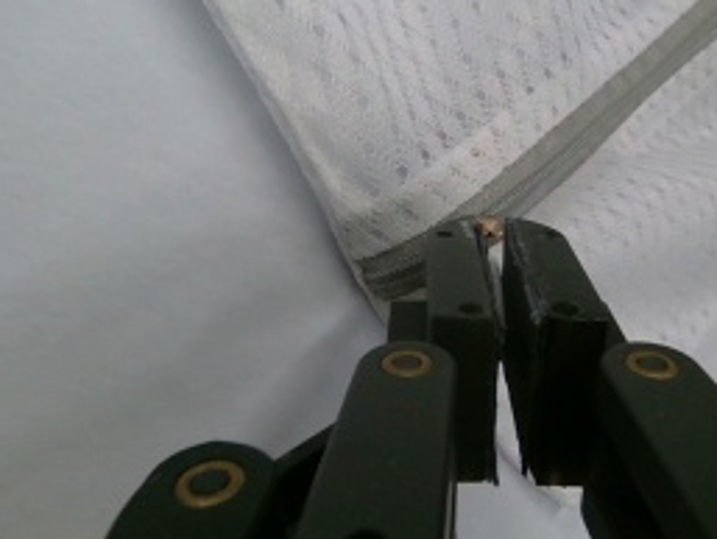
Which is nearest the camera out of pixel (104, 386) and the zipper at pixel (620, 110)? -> pixel (104, 386)
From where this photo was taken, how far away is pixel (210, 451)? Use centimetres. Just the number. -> 6.4
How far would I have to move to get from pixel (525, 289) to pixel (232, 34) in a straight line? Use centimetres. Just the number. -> 7.3
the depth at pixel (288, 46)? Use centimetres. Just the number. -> 12.0
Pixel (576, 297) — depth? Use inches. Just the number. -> 3.2
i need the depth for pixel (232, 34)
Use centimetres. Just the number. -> 11.6
